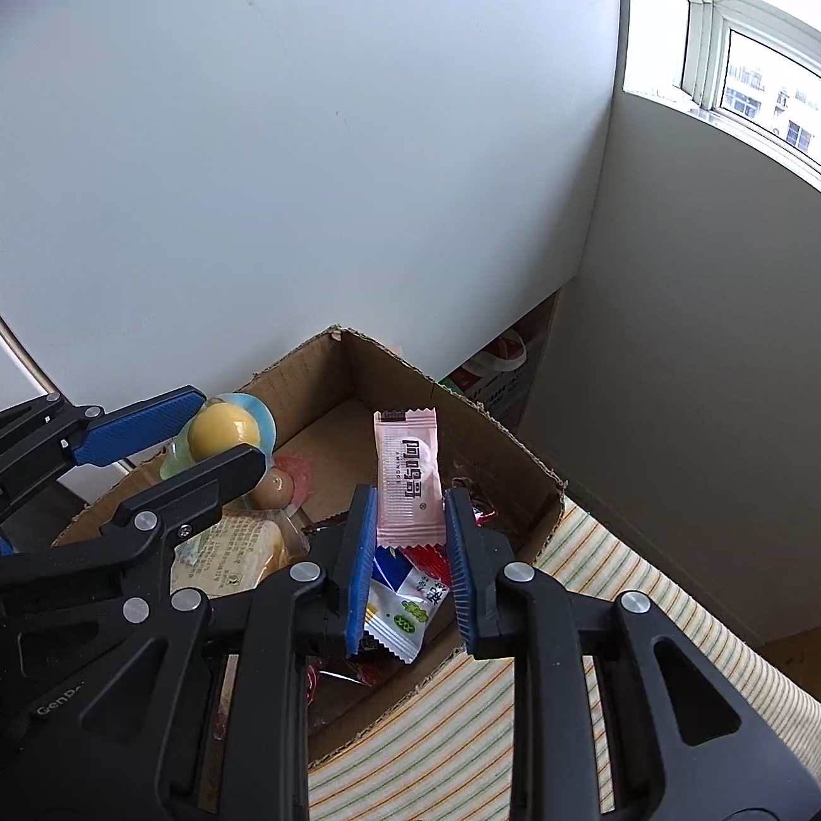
If the true camera distance of the white wall panel @ (278,189) were mistakenly recorded as the distance of the pink snack packet @ (410,473), would the recorded value for the pink snack packet @ (410,473) be too low or too high?
too high
To slide the white wall panel @ (278,189) toward the pink snack packet @ (410,473), which way do I push it, left or right, from the camera's view?
right
If a zoomed-in crop is centered on the white wall panel @ (278,189) and I want it on the pink snack packet @ (410,473) instead, which way do I slide the crop, left or right?
right
Someone says the white wall panel @ (278,189) is farther from the camera than the pink snack packet @ (410,473). Are they right?
yes
